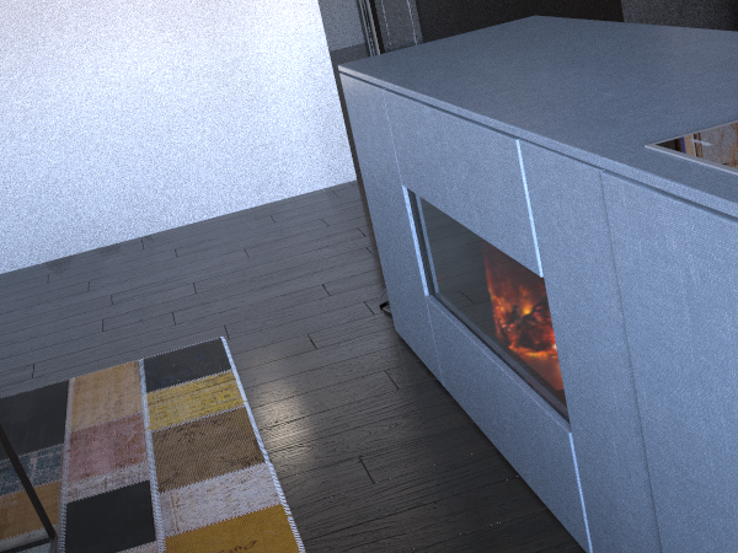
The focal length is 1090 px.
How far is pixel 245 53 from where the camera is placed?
5108 mm

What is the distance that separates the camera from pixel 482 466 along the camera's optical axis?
2501 millimetres

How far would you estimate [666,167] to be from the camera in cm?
140

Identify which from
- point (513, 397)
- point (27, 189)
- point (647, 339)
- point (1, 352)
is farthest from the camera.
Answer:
point (27, 189)

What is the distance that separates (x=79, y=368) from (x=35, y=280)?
1.35 metres

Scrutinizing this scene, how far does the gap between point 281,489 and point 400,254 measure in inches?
29.5

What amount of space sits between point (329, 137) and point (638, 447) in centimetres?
378

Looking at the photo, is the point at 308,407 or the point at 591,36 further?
the point at 308,407

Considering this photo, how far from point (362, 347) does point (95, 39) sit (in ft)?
7.93

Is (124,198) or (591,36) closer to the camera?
(591,36)

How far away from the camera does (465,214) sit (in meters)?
2.24

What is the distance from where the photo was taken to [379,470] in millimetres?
2576

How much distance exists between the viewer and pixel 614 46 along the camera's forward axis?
2370 mm

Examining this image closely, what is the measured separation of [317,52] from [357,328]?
2135mm

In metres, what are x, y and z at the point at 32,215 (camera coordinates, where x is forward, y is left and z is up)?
(5.06, 1.59, 0.29)

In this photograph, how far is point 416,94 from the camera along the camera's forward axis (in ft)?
7.71

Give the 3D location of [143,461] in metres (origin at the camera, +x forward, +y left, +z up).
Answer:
(2.84, 0.59, -0.48)

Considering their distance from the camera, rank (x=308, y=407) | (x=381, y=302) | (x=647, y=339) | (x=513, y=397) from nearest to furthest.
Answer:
(x=647, y=339), (x=513, y=397), (x=308, y=407), (x=381, y=302)

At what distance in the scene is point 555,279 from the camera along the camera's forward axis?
184 centimetres

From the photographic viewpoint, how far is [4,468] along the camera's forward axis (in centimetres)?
297

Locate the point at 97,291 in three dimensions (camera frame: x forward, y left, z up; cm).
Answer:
(447, 112, -6)

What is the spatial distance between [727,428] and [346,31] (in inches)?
397

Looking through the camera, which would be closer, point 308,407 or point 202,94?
point 308,407
